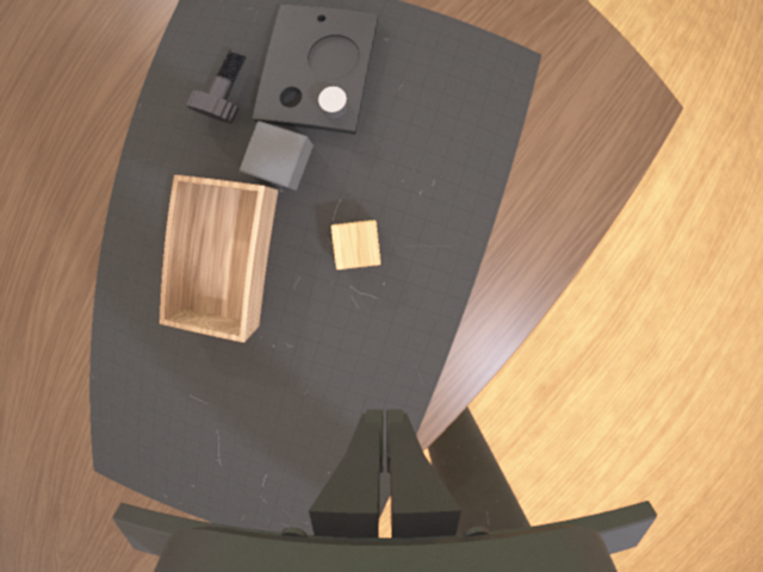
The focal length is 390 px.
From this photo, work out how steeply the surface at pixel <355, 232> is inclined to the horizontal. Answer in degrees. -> roughly 0°
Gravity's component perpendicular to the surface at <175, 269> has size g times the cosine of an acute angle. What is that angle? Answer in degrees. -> roughly 90°
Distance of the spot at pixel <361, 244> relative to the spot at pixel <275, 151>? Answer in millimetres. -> roughly 84 millimetres
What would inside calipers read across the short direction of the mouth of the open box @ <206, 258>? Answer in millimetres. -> roughly 60 millimetres
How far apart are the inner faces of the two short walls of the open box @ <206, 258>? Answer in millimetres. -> roughly 99 millimetres
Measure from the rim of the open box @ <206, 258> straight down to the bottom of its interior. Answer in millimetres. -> roughly 37 millimetres
